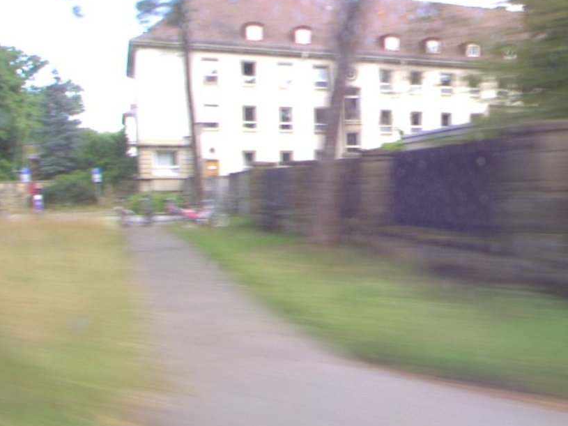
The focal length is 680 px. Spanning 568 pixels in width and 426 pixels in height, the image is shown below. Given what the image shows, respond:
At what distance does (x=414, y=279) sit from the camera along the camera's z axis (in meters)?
9.20

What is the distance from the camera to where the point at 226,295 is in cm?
941

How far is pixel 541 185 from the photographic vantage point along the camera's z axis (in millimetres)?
7438

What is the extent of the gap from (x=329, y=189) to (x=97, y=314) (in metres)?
8.50

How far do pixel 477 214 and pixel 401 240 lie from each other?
2.37 meters

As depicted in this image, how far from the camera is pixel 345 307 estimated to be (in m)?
6.56

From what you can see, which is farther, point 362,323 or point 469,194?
point 469,194

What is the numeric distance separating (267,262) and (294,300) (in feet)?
10.6

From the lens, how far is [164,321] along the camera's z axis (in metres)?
8.02

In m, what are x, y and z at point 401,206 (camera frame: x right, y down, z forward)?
(2.15, -0.12, 12.33)

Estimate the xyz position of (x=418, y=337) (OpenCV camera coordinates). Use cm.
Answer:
(112, 100, 561)

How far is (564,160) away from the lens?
7.15m

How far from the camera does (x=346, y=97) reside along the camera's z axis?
13675 millimetres

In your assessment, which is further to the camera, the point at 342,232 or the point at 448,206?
the point at 342,232

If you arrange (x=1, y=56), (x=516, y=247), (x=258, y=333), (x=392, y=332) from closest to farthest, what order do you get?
(x=392, y=332) < (x=258, y=333) < (x=516, y=247) < (x=1, y=56)

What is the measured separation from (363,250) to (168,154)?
4508cm

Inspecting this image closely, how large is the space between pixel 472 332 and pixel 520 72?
7.18 meters

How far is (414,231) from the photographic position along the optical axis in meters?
11.4

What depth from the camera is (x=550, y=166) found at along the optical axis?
7221 mm

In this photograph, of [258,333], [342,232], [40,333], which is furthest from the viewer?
[342,232]

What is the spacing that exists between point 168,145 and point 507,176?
49391 mm

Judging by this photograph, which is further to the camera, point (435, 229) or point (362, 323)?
point (435, 229)

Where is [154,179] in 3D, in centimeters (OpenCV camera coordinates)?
(-959, -245, 5567)
